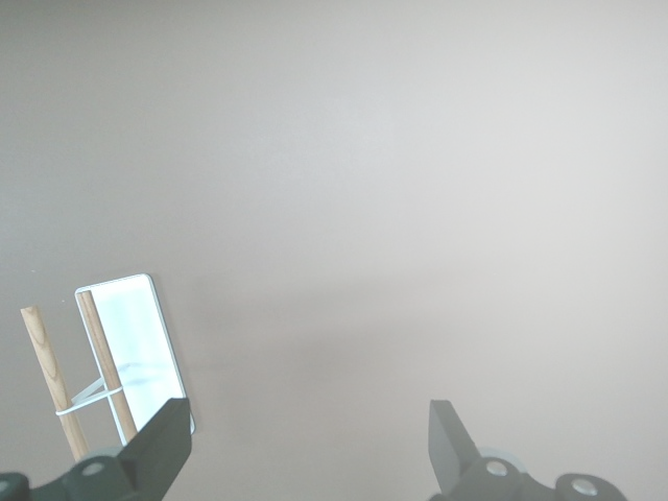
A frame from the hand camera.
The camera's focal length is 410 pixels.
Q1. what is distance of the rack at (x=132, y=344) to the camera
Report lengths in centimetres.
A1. 55.6

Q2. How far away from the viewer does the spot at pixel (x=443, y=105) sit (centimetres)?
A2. 50.0

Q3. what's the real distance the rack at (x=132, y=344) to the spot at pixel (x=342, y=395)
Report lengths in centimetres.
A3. 30.0

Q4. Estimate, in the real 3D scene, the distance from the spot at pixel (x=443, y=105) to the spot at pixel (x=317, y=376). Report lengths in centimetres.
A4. 39.0

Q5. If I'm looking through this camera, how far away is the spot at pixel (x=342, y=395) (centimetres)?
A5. 56.0

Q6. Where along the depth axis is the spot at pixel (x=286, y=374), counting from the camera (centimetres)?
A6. 55.8

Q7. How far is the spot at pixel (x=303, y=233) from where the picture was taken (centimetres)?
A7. 52.9

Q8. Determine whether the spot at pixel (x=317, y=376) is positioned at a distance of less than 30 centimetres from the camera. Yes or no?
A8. no

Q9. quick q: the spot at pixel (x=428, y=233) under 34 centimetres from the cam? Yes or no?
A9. no

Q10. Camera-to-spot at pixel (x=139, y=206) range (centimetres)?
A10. 53.0

